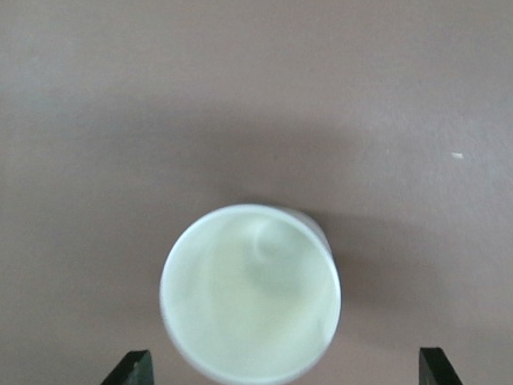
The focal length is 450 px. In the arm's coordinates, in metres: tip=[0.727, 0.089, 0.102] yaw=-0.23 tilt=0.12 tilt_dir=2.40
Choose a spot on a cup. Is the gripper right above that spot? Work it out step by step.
Cup: at (249, 282)
Going straight down, the gripper lands at: (314, 282)
Offset right in the picture ≈ -0.039 m
Offset up in the picture ≈ 0.000 m
Picture right, in the arm's axes = (cos(yaw), sin(yaw)) = (cos(-0.23), sin(-0.23)) = (0.974, -0.228)
Picture up, in the arm's axes = (-sin(yaw), cos(yaw)) = (0.228, 0.974)
Move = offset right · picture right + offset up · picture up = -0.039 · (0.974, -0.228) + 0.000 · (0.228, 0.974) = (-0.038, 0.009) m
Goal = tip + move = (0.727, 0.089) + (-0.038, 0.009) = (0.689, 0.098) m
Length of the move = √((-0.038)² + 0.009²) = 0.039 m
Lined up (within 0.02 m)? 0.039 ≥ 0.02, so no
